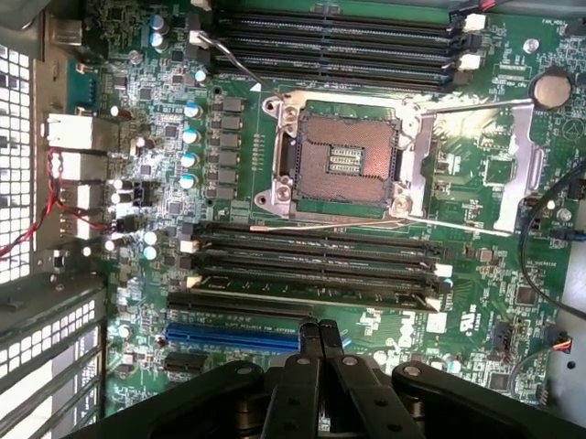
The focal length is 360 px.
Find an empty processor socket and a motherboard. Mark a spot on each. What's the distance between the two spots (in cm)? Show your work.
Empty processor socket: at (347, 165), depth ≈ 21.3 cm
Motherboard: at (476, 175), depth ≈ 21.3 cm
Offset in the image plane ≈ 7.7 cm
Depth offset = 21.3 − 21.3 = 0.0 cm
Total distance = √(offset in the image plane² + depth offset²) = √(7.7² + 0.0²) = 7.7 cm
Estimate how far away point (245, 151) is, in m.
0.215
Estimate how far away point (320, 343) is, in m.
0.130
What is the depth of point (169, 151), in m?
0.217
